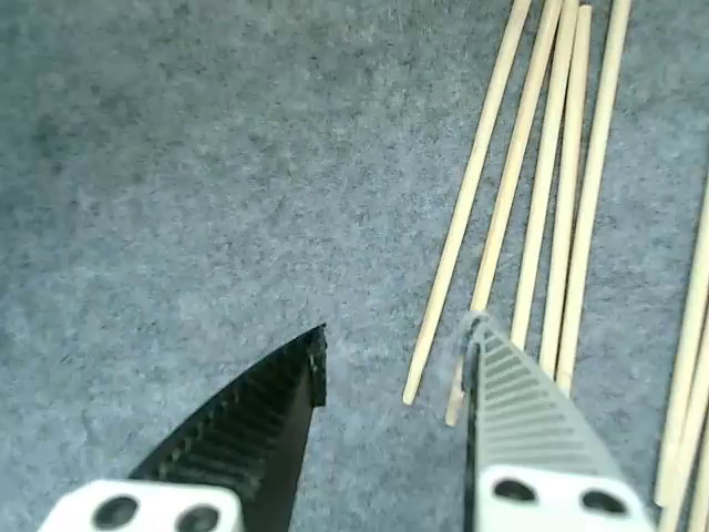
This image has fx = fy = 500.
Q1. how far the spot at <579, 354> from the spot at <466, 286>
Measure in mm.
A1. 49 millimetres

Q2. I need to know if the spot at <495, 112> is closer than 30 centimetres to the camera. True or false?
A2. true

